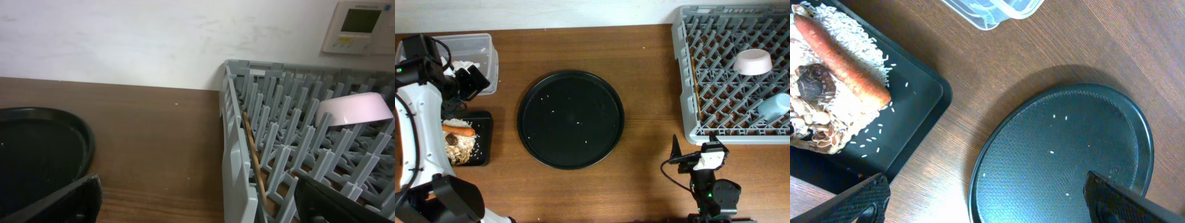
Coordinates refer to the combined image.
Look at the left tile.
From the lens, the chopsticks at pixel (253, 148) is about 350 mm away.
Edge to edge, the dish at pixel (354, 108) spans 49 mm.
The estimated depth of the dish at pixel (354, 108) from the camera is 332 mm.
